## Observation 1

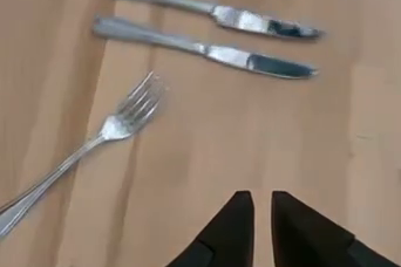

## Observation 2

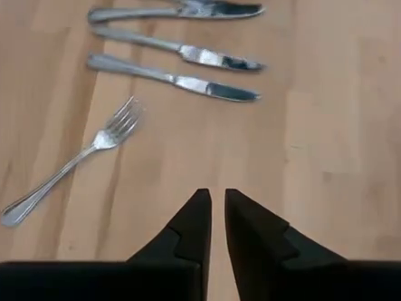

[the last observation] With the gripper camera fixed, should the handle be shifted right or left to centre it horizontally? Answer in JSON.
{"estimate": "right"}
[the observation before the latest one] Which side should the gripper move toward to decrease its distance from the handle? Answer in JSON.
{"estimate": "left"}
